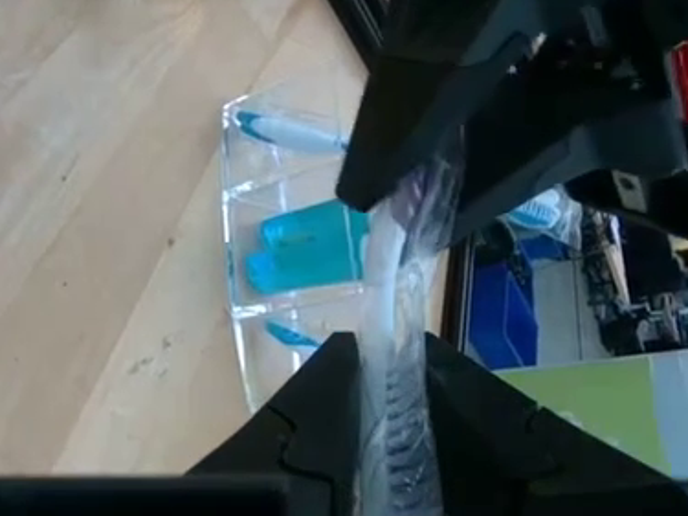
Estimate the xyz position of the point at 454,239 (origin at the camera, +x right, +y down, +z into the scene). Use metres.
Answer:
(0.027, -0.004, 0.146)

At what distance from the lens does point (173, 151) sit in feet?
0.991

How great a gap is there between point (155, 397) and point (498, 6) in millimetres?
215

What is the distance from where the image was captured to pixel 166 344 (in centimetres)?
27.3

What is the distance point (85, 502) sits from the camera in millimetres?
34

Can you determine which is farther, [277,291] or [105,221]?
[277,291]

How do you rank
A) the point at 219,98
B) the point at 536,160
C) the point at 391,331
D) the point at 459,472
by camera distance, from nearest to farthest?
the point at 459,472 → the point at 391,331 → the point at 536,160 → the point at 219,98

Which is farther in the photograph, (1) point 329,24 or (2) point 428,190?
(1) point 329,24

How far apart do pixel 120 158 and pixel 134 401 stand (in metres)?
0.110

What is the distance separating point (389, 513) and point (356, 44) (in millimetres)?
490

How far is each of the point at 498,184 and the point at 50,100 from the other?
0.194 metres

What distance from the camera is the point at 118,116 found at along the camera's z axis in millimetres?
273

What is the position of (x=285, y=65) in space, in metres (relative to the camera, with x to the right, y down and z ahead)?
(-0.042, -0.136, 0.414)

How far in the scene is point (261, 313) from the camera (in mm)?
334

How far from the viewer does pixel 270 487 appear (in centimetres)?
3.4

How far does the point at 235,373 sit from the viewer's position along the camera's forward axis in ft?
1.016

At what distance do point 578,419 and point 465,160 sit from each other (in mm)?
239

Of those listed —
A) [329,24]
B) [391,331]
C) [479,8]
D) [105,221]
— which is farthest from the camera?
[329,24]

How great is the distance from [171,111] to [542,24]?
226mm

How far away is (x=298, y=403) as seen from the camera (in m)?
0.074

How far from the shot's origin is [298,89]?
0.423 m

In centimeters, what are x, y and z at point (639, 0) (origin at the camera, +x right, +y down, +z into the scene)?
(7.3, -6.3, 14.7)

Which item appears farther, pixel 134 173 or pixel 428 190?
pixel 134 173
